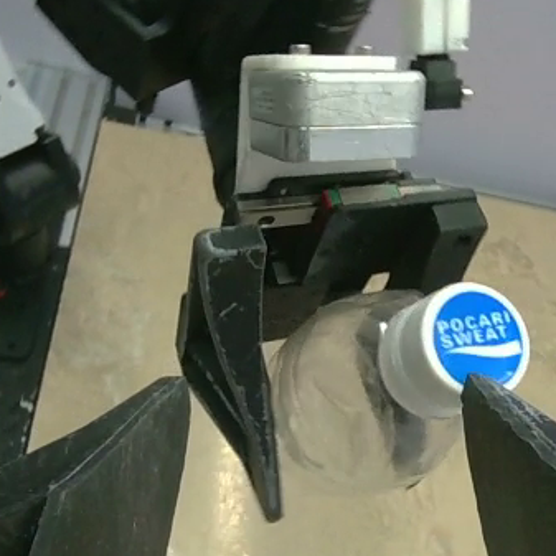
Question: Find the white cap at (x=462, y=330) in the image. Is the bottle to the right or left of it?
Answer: Left.

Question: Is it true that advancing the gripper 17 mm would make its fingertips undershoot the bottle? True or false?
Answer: True.

